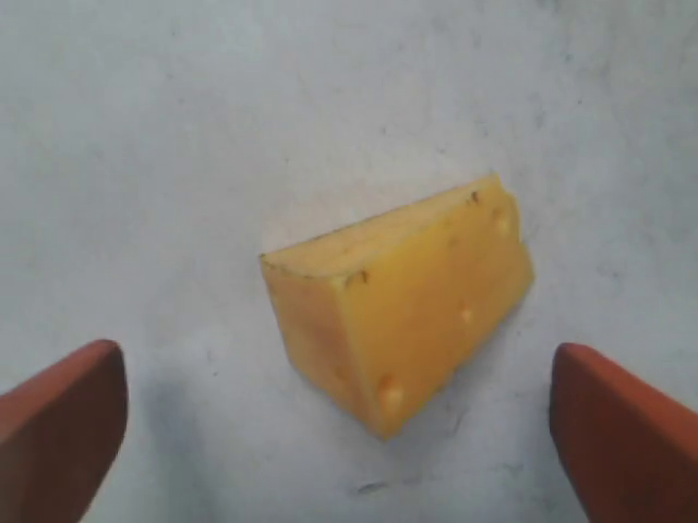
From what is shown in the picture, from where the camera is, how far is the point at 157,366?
0.148 metres

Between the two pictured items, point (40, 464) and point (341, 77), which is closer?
point (40, 464)

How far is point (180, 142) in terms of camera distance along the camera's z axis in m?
0.139

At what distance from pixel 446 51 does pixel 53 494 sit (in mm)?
130

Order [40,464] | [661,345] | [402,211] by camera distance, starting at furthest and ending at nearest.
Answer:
1. [661,345]
2. [402,211]
3. [40,464]

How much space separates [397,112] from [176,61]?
5.8cm

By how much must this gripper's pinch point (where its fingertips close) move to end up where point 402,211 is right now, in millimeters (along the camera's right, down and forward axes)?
(15, -39, 16)

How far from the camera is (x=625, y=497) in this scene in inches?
3.71

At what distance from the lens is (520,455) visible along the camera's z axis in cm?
16.4

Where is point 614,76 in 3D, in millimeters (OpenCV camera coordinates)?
(73, -44, 148)

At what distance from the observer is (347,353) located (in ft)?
0.318

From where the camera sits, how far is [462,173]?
5.81 inches

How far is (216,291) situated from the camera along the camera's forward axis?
146 mm

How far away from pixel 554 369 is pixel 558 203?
51mm

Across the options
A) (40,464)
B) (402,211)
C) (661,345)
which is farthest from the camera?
(661,345)

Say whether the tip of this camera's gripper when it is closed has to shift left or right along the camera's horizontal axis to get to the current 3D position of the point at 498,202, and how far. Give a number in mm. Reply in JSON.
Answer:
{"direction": "right", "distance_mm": 36}

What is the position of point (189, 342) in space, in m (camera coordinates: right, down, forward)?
(-0.043, 0.029, 0.148)

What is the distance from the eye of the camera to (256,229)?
0.144 meters

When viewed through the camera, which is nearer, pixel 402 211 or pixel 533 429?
pixel 402 211

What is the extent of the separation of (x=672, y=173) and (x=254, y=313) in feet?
0.406

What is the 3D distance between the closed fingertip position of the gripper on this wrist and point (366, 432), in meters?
0.045

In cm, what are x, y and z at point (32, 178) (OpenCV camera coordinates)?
(-7.9, -1.5, 13.7)

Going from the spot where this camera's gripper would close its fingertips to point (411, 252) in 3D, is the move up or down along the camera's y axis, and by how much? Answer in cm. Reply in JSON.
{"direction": "up", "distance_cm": 2.9}

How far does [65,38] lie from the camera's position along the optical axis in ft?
0.434

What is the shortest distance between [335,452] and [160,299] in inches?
2.63

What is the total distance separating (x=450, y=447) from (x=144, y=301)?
98 millimetres
